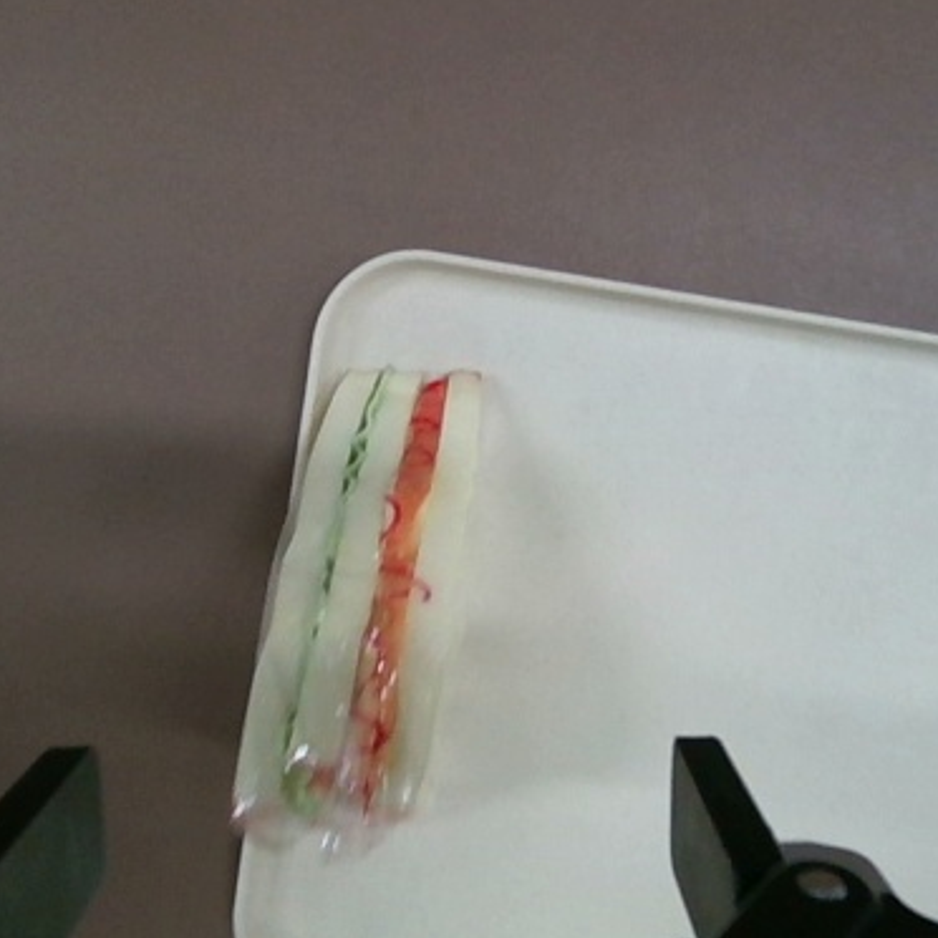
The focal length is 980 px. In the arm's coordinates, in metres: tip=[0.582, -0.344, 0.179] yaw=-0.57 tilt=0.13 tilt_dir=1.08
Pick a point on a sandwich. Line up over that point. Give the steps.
Sandwich: at (364, 606)
Spot straight below the gripper: (485, 571)
Gap right in the picture ≈ -0.032 m
Gap up in the picture ≈ 0.001 m
Picture right, in the arm's axes = (cos(yaw), sin(yaw)) = (cos(-0.57), sin(-0.57)) = (0.842, -0.540)
Picture up, in the arm's axes = (-sin(yaw), cos(yaw)) = (0.540, 0.842)
Move = gap right × picture right + gap up × picture up = -0.032 × (0.842, -0.540) + 0.001 × (0.540, 0.842) = (-0.026, 0.018) m
Target = tip + move = (0.582, -0.344) + (-0.026, 0.018) = (0.556, -0.326) m
Distance to move = √((-0.026)² + 0.018²) = 0.032 m
Lined up before the move (within 0.02 m)? 0.032 ≥ 0.02, so no
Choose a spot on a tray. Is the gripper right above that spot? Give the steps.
Tray: at (888, 629)
Spot straight below the gripper: (485, 571)
Gap right in the picture ≈ 0.141 m
Gap up in the picture ≈ -0.023 m
Picture right, in the arm's axes = (cos(yaw), sin(yaw)) = (cos(-0.57), sin(-0.57)) = (0.842, -0.540)
Picture up, in the arm's axes = (-sin(yaw), cos(yaw)) = (0.540, 0.842)
Move = gap right × picture right + gap up × picture up = 0.141 × (0.842, -0.540) + (-0.023) × (0.540, 0.842) = (0.106, -0.096) m
Target = tip + move = (0.582, -0.344) + (0.106, -0.096) = (0.688, -0.440) m
Distance to move = √(0.106² + (-0.096)²) = 0.143 m
Lined up (within 0.02 m)? 0.143 ≥ 0.02, so no
